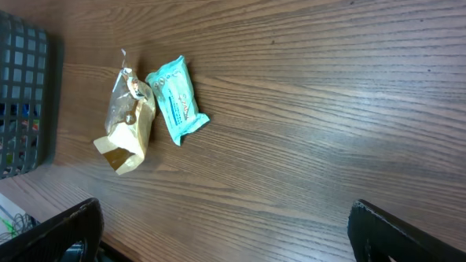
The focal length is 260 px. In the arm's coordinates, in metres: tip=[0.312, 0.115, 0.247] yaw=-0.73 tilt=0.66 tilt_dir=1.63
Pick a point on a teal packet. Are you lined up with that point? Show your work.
Teal packet: at (169, 81)
Spot straight below the gripper: (323, 151)
Error right in the image ≈ -0.229 m
Error up in the image ≈ 0.101 m
Image right, in the arm's axes = (cos(yaw), sin(yaw)) = (cos(-0.73), sin(-0.73)) = (0.745, -0.667)
Image up, in the arm's axes = (-sin(yaw), cos(yaw)) = (0.667, 0.745)
Move = error right * image right + error up * image up = -0.229 * (0.745, -0.667) + 0.101 * (0.667, 0.745) = (-0.103, 0.228) m
Target = tip + move = (0.312, 0.115) + (-0.103, 0.228) = (0.209, 0.343) m
Distance to move = sqrt((-0.103)^2 + 0.228^2) = 0.250 m
Lined up (within 0.02 m)? 0.250 >= 0.02, so no
